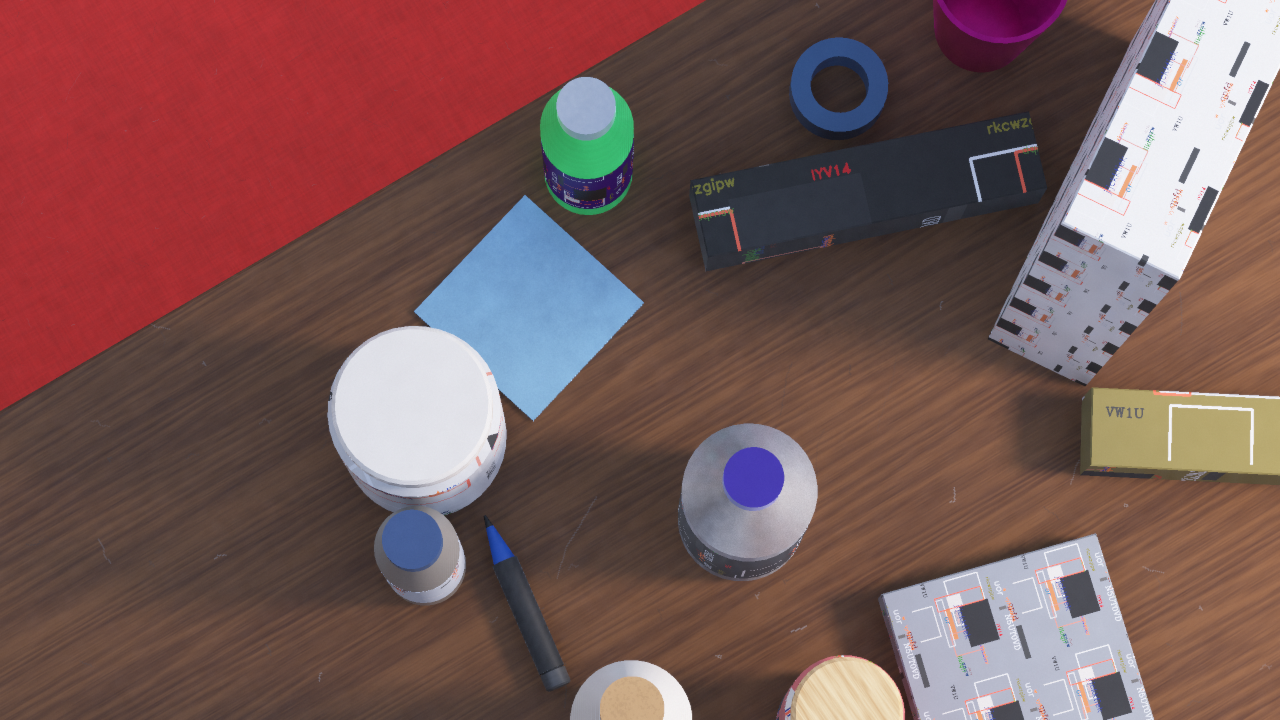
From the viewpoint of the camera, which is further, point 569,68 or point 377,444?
point 569,68

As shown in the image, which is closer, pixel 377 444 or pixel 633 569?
pixel 377 444

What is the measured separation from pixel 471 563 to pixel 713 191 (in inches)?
9.40

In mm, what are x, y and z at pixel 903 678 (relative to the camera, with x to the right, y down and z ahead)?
(140, 169, 1667)

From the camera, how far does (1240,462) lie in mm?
1661

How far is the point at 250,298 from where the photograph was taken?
5.612 ft

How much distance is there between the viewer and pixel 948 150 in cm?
168.9

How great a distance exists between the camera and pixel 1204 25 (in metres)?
1.440

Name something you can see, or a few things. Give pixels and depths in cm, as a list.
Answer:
- bottle (420,555): 156.9 cm
- jar (418,420): 158.6 cm

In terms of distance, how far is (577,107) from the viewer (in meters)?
1.584

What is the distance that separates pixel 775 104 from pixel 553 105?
0.168 metres

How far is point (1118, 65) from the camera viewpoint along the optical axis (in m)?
1.737

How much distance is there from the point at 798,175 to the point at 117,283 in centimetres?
102.7

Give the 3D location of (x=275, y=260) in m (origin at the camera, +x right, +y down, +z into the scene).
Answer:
(-0.199, -0.054, 1.714)

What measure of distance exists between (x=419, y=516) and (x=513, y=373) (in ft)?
0.503

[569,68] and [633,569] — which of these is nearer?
[633,569]

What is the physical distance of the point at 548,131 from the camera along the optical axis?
1.616 meters

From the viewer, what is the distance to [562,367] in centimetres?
170.2
